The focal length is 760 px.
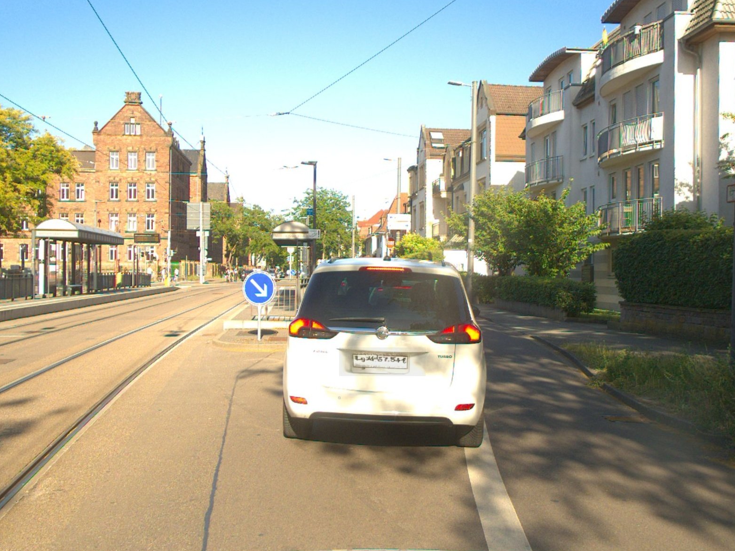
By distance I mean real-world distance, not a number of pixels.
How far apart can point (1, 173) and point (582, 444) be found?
5631 cm

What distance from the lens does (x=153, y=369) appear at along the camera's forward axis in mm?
11620

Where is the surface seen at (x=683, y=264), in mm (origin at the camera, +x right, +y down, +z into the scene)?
(6676, -211, 16222)

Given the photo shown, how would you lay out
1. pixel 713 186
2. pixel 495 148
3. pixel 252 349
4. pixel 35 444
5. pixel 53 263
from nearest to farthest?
pixel 35 444 → pixel 252 349 → pixel 713 186 → pixel 53 263 → pixel 495 148

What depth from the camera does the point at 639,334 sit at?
1751 cm

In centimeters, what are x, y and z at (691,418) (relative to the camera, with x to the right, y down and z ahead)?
(339, 143, 806)

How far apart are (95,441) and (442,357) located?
126 inches

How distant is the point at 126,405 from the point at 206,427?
5.13 ft

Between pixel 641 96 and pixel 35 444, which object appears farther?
pixel 641 96

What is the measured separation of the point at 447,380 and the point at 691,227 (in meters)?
13.2

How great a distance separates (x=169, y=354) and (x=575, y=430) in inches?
325

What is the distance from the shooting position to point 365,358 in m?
6.24

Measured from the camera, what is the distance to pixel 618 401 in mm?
9762

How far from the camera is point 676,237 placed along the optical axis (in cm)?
1677

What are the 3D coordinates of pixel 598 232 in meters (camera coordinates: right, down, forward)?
(8.40, -1.49, 27.82)

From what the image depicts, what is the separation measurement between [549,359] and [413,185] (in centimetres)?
6213

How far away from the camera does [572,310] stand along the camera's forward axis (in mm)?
23611

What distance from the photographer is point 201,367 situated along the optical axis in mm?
11795

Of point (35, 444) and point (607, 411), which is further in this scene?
point (607, 411)

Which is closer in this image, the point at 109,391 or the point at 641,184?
the point at 109,391

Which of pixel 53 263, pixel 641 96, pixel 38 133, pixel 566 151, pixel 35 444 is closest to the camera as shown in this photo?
pixel 35 444

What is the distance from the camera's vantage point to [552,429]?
305 inches

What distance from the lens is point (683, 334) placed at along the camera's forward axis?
16530 millimetres
